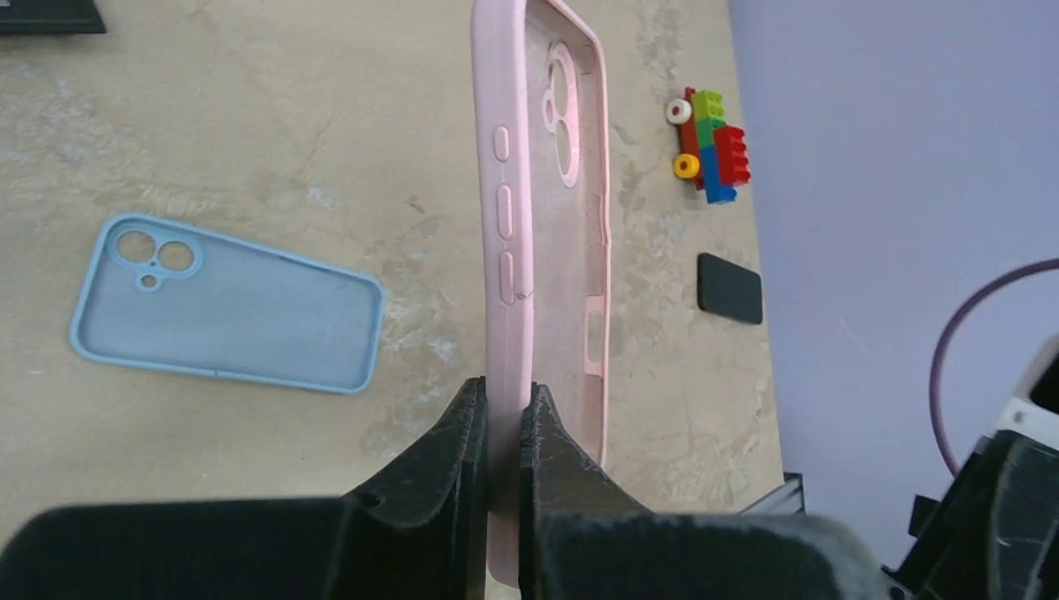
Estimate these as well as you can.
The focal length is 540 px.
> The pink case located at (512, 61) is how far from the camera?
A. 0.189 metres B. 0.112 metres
B
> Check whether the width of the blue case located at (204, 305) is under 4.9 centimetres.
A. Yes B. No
B
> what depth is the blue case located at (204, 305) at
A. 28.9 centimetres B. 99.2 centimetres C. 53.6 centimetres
A
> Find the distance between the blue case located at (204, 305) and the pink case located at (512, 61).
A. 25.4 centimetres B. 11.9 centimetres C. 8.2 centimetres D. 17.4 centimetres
A
